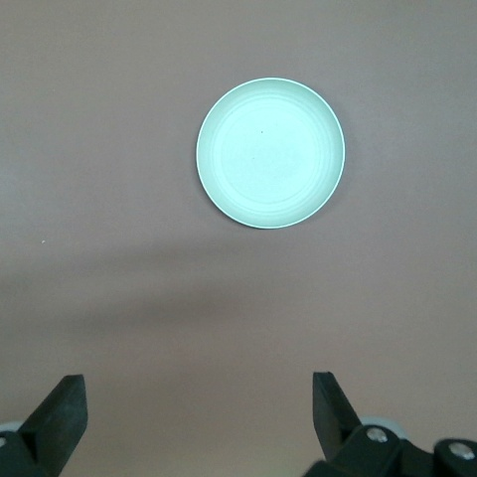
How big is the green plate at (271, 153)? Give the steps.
Real size ≈ 22.6 cm
Opposite edges: (270, 78), (270, 229)
Size in pixels = 229 − 78 = 151 px
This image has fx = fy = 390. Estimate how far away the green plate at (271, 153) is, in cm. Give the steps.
Depth = focal length × real size ÷ size in pixels = 390 × 22.6 ÷ 151 = 58.4 cm
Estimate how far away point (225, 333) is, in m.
0.645
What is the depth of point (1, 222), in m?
0.636
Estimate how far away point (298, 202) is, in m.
0.602
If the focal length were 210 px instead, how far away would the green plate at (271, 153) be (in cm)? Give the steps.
Depth = focal length × real size ÷ size in pixels = 210 × 22.6 ÷ 151 = 31.4 cm
